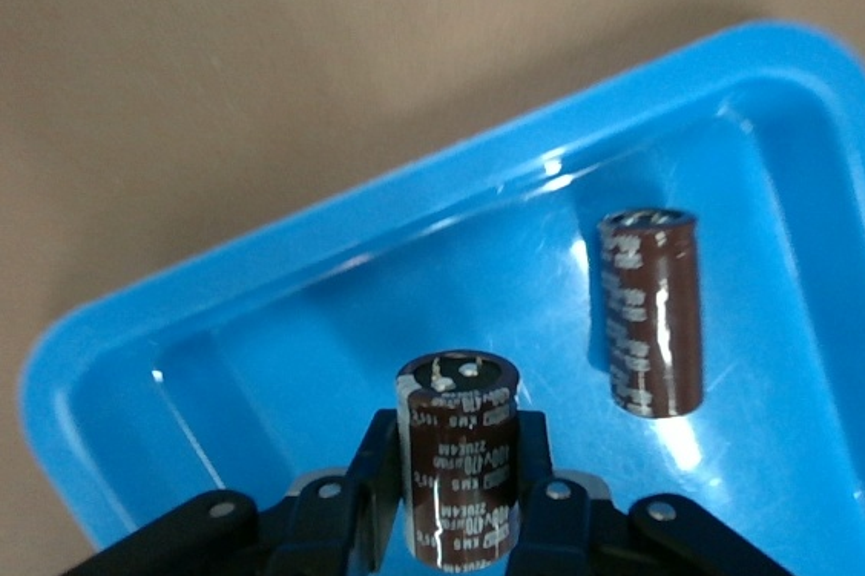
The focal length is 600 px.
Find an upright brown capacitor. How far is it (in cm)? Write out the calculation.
Pixel: (459, 451)
Opposite edges: (457, 351), (457, 572)
Apparent size = 572 - 351 = 221 px
Physical size ≈ 5.2 cm
Depth = focal length · physical size / apparent size = 600 · 5.2 / 221 = 14.1 cm
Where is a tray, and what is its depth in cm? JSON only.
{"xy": [307, 313], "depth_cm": 19.4}
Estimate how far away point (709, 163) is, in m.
0.194
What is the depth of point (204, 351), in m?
0.194
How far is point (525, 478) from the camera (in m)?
0.127
